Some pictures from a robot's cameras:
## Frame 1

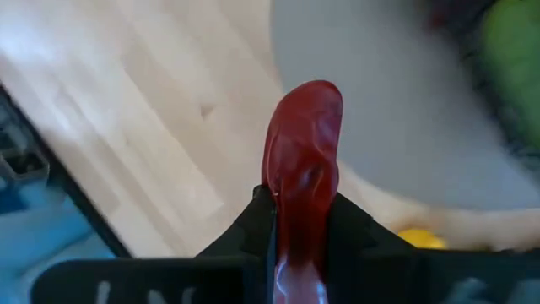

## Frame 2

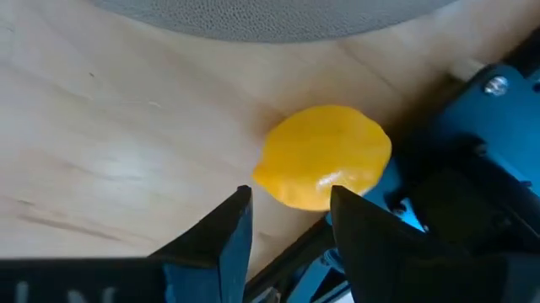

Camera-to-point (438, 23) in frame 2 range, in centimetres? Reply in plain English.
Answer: The camera depth at point (438, 23) in frame 2 is 12.7 cm.
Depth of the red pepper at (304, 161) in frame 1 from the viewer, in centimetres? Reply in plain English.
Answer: The camera sees the red pepper at (304, 161) in frame 1 at a depth of 8.3 cm.
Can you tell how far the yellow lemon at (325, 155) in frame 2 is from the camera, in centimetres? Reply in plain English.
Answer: The image puts the yellow lemon at (325, 155) in frame 2 at a depth of 12.9 cm.
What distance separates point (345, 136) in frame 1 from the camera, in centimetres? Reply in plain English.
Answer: From the lens, point (345, 136) in frame 1 is about 28.1 cm away.
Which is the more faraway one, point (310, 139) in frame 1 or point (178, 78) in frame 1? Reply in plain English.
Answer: For point (310, 139) in frame 1 versus point (178, 78) in frame 1, the deeper object is point (178, 78) in frame 1.
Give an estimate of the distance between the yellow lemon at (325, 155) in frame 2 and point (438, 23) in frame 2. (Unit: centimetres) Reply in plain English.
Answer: Measured in 3D, the distance from the yellow lemon at (325, 155) in frame 2 to point (438, 23) in frame 2 is 8.2 cm.
